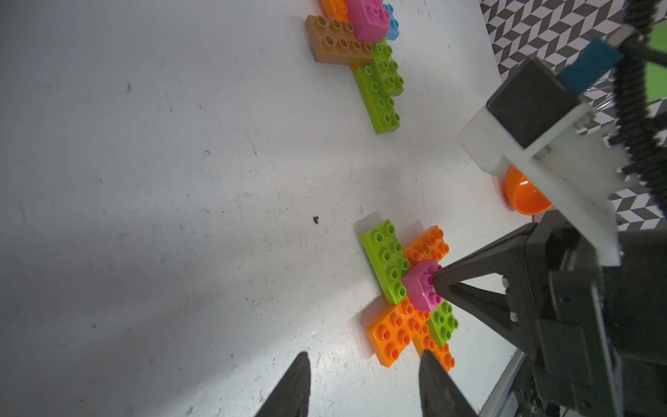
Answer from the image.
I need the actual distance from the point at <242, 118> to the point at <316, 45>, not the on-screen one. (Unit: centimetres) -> 9.4 centimeters
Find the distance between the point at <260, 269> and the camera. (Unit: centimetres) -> 15.7 centimeters
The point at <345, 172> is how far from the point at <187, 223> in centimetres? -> 12.7 centimeters
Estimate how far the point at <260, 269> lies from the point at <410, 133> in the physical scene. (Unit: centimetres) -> 22.7 centimeters
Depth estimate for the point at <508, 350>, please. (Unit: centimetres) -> 33.0 centimeters
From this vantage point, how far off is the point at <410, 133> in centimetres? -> 28.5 centimeters
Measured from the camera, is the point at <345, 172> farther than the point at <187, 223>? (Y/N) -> Y
